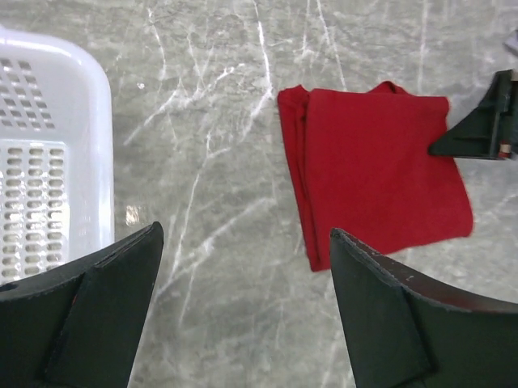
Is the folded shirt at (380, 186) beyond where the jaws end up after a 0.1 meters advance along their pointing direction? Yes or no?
yes

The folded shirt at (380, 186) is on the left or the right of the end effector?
Right.

